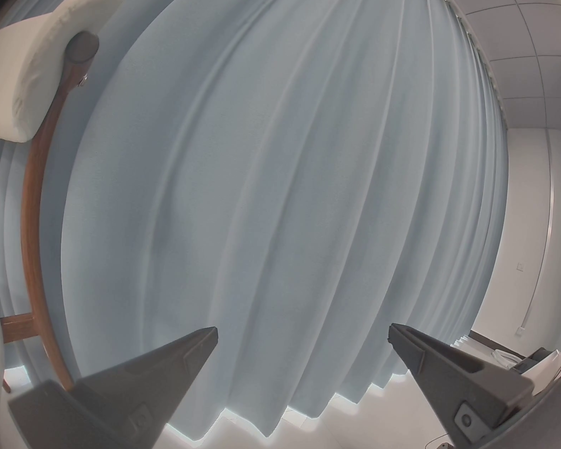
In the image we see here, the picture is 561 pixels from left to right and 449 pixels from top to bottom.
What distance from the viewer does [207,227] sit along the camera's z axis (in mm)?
253

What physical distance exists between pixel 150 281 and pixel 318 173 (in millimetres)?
364

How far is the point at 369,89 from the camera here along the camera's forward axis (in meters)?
0.315

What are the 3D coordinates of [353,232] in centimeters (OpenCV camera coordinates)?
(13.2, 1.3, 31.4)

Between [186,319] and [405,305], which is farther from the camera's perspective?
[405,305]

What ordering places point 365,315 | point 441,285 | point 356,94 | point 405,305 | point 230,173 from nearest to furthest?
point 230,173 < point 356,94 < point 365,315 < point 405,305 < point 441,285

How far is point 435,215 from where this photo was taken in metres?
0.447

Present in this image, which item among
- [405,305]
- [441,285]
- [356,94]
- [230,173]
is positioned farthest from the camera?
[441,285]

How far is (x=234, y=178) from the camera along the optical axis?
0.246 metres

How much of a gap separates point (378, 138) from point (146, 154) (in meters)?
0.392

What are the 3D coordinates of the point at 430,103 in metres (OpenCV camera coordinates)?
(0.400, -0.346, 0.357)

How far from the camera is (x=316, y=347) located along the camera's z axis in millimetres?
426

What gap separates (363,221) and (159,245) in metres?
0.425

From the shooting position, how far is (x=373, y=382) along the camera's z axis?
58.0 cm

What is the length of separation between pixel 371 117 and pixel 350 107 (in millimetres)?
48

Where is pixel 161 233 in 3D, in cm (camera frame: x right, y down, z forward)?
(-19.4, 1.2, 27.6)

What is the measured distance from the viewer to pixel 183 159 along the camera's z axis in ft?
0.901

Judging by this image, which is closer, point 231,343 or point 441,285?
point 231,343

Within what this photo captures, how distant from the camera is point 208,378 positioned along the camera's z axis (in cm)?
25.3

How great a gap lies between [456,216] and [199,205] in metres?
0.825

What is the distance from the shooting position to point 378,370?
0.469 meters

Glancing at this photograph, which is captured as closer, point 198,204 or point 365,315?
point 198,204

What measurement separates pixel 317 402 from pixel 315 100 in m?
0.805
